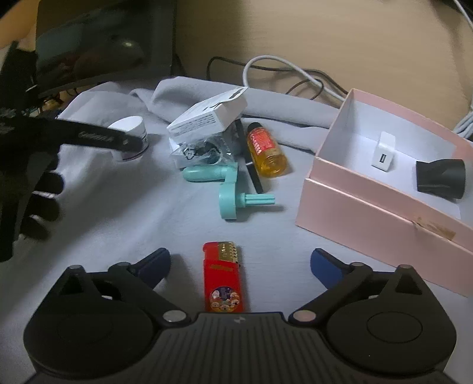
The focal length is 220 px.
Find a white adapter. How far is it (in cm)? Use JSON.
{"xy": [383, 155], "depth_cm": 21.0}
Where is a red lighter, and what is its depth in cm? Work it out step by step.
Pixel: (223, 280)
Opposite edges: (203, 278), (240, 276)
Span in pixels = √((240 − 203)² + (278 − 276)²) = 37 px
Actual span ≈ 2.5 cm
Distance from the camera = focal length × actual span ÷ span in pixels = 220 × 2.5 ÷ 37 = 14.9 cm
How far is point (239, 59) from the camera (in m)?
0.359
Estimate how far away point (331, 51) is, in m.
0.280
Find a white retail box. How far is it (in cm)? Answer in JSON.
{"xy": [210, 117], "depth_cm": 19.3}
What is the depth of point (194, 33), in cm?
34.9
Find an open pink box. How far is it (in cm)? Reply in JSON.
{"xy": [369, 206], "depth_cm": 12.8}
